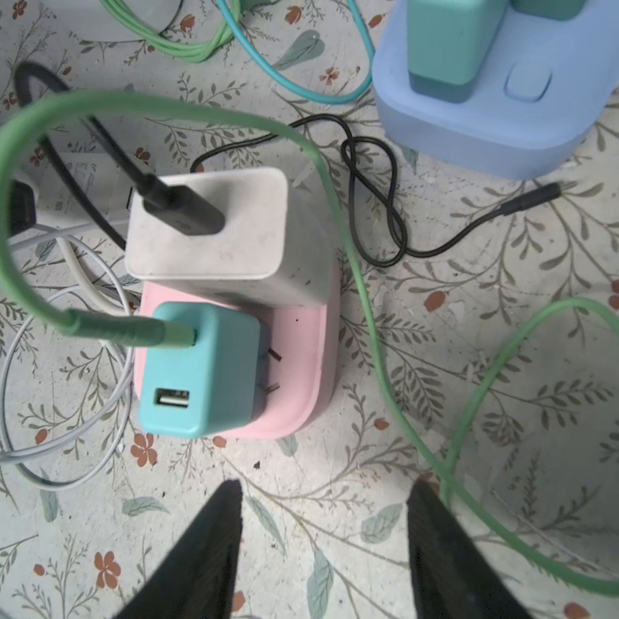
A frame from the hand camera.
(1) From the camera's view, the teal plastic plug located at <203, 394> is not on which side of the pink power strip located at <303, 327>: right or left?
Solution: right
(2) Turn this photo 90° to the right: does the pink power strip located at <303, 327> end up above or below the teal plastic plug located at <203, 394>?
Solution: below
